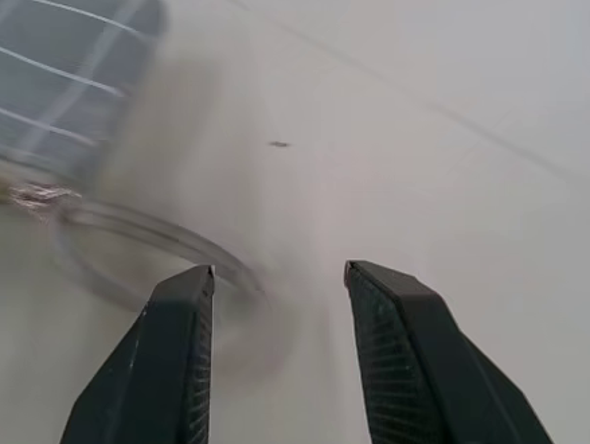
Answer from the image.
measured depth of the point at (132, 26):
18.1 centimetres.
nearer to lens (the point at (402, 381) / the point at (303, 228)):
The point at (402, 381).
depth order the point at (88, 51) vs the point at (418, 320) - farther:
The point at (88, 51).
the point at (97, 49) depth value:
16.7 centimetres.
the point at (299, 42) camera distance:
25.6 centimetres.
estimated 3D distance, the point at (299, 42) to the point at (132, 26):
9.6 centimetres.
